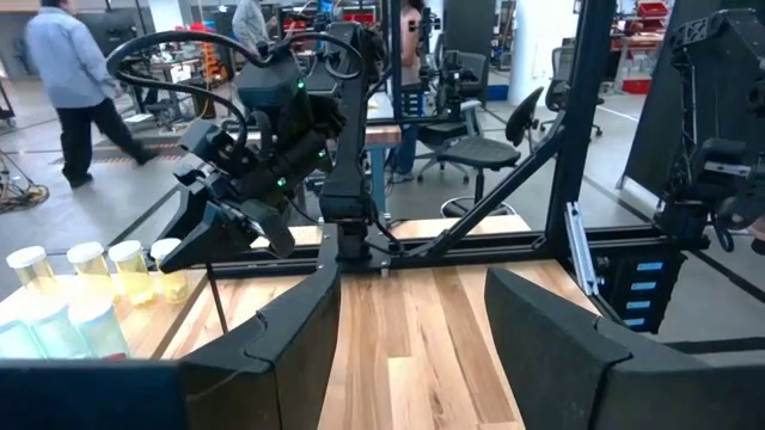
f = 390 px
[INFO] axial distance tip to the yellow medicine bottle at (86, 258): 224 mm
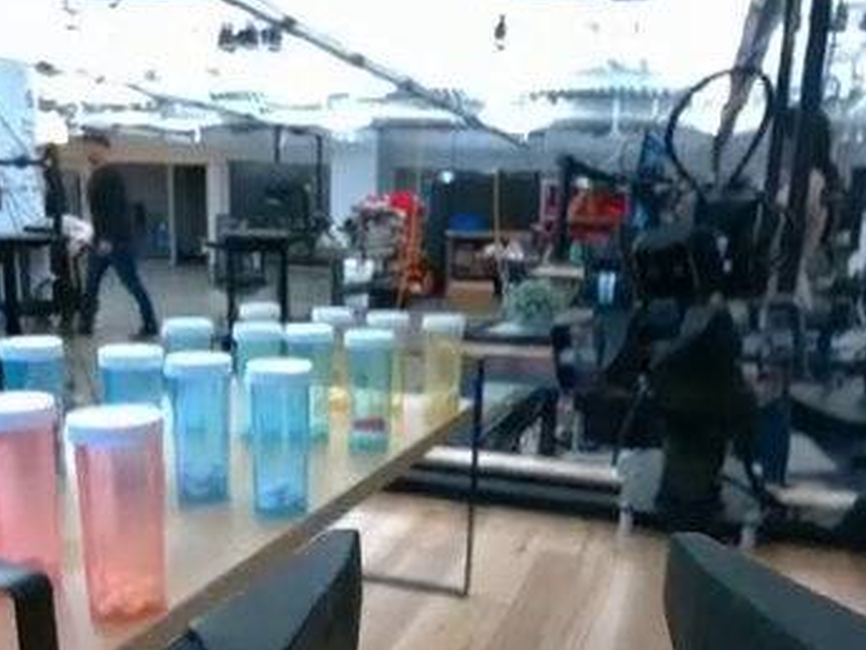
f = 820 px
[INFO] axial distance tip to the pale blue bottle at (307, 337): 332 mm
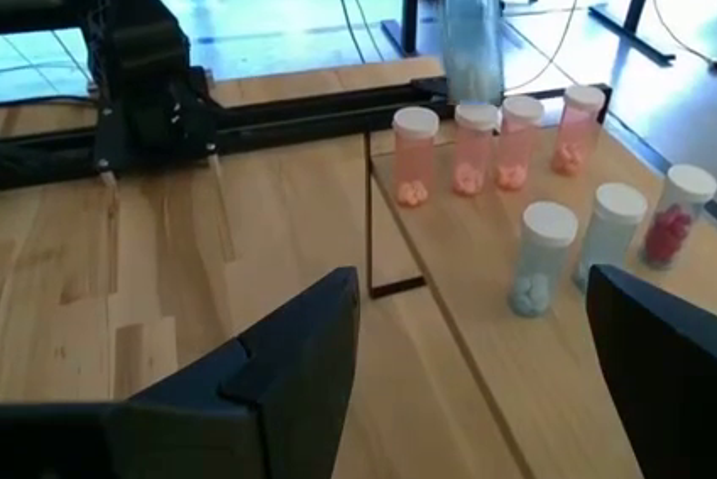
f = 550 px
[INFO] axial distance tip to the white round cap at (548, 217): 152 mm
